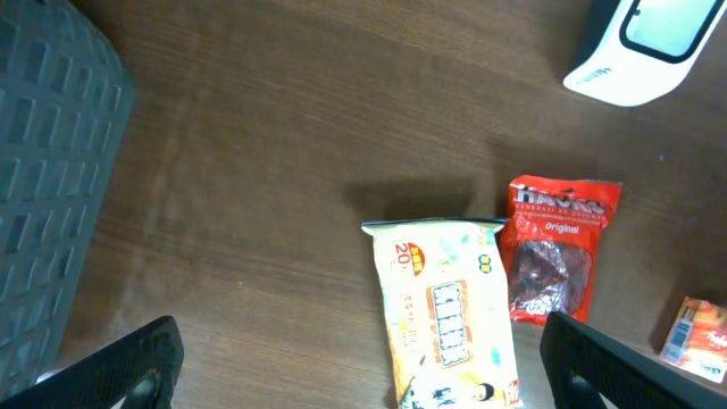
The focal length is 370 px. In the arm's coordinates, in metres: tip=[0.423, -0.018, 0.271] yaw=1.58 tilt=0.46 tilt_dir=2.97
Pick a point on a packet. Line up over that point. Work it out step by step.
Packet: at (435, 253)
Spot straight below the gripper: (338, 236)
Gap right in the image ≈ 0.089 m
Gap up in the image ≈ -0.013 m
Image right, in the arm's axes = (cos(yaw), sin(yaw)) = (cos(1.58), sin(1.58)) = (-0.009, 1.000)
Image up, in the arm's axes = (-sin(yaw), cos(yaw)) = (-1.000, -0.009)
Move = gap right · image right + gap up · image up = 0.089 · (-0.009, 1.000) + (-0.013) · (-1.000, -0.009) = (0.012, 0.089) m
Goal = tip + move = (0.423, -0.018) + (0.012, 0.089) = (0.435, 0.071) m
Length of the move = √(0.012² + 0.089²) = 0.090 m
Lined up before moving (within 0.02 m)? 0.090 ≥ 0.02, so no
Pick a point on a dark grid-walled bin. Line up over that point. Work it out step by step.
Dark grid-walled bin: at (66, 86)
Spot straight below the gripper: (338, 236)
Gap right in the image ≈ -0.180 m
Gap up in the image ≈ 0.108 m
Image right, in the arm's axes = (cos(yaw), sin(yaw)) = (cos(1.58), sin(1.58)) = (-0.009, 1.000)
Image up, in the arm's axes = (-sin(yaw), cos(yaw)) = (-1.000, -0.009)
Move = gap right · image right + gap up · image up = -0.180 · (-0.009, 1.000) + 0.108 · (-1.000, -0.009) = (-0.106, -0.181) m
Goal = tip + move = (0.423, -0.018) + (-0.106, -0.181) = (0.317, -0.199) m
Length of the move = √((-0.106)² + (-0.181)²) = 0.210 m
Lined up before moving (within 0.02 m)? 0.210 ≥ 0.02, so no
